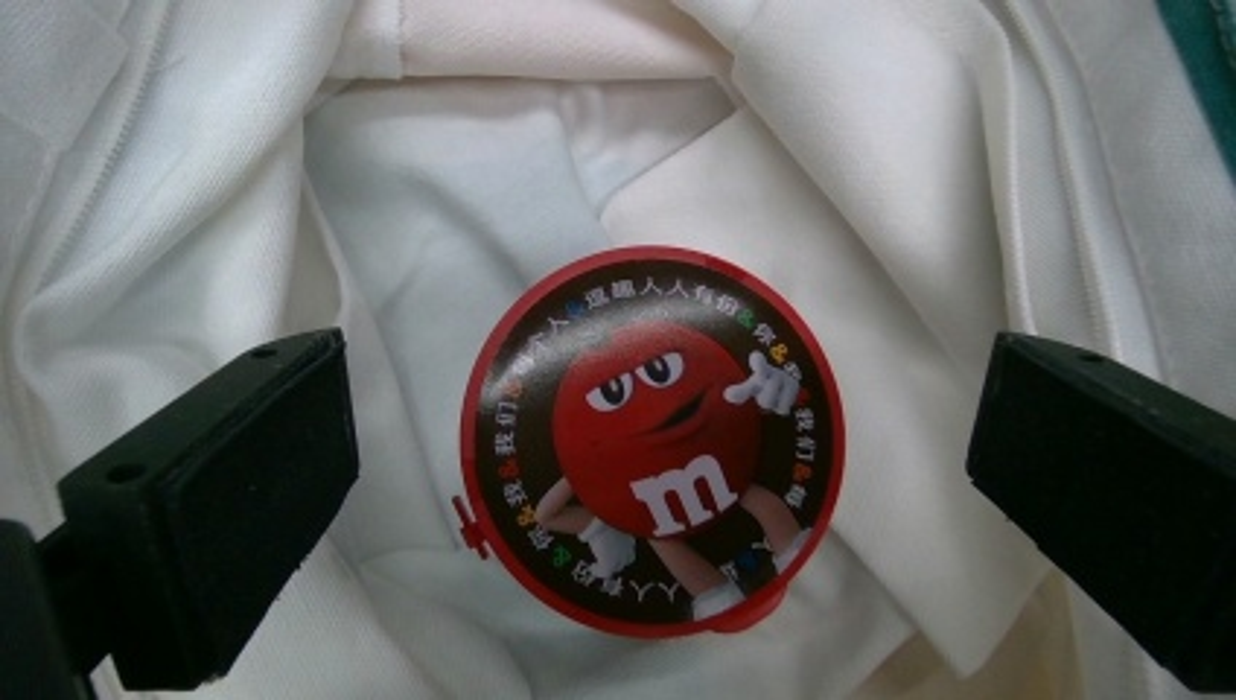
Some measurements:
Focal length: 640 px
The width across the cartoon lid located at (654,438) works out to 0.064 m.
